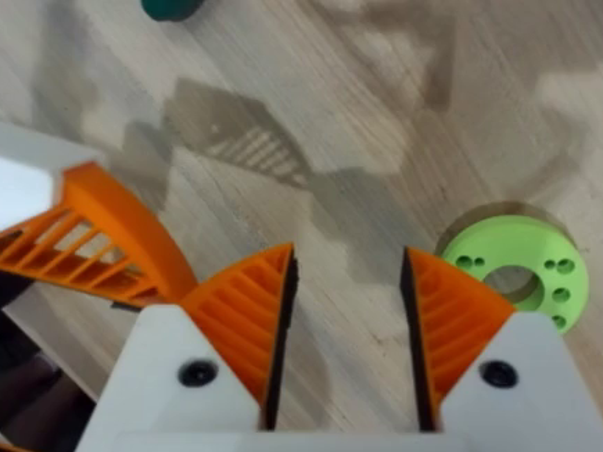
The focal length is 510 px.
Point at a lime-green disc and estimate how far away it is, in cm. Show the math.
Pixel: (512, 240)
Endpoints: (473, 225), (585, 301)
Span in pixels = √((585 - 473)² + (301 - 225)²) = 135 px
Actual span ≈ 8.2 cm
Distance from the camera = focal length × actual span / span in pixels = 510 × 8.2 / 135 = 31.0 cm
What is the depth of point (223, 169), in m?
0.33
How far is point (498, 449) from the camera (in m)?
0.11
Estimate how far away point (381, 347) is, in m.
0.36
